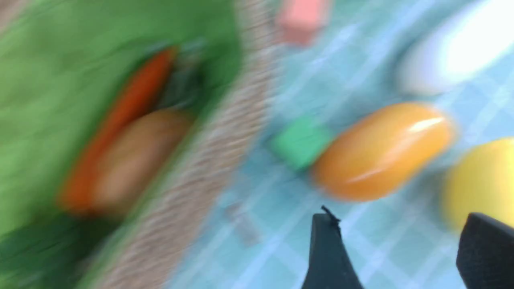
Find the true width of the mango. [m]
roughly 0.059 m
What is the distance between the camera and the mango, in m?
0.274 m or so.
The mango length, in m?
around 0.107 m
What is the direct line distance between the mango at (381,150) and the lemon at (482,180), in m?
Somewhere around 0.083 m.
